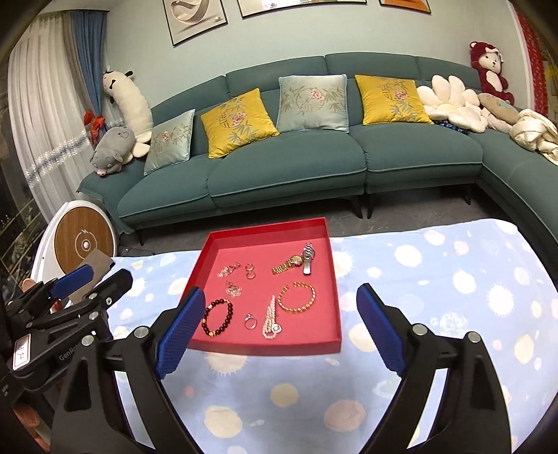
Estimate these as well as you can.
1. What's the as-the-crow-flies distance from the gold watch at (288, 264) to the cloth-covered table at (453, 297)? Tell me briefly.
It's about 29.4 cm.
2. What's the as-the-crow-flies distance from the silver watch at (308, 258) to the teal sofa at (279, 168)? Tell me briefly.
It's about 58.7 cm.
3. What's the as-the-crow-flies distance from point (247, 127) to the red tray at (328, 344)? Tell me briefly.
It's about 117.0 cm.
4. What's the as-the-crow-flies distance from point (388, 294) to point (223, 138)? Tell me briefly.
It's about 116.0 cm.
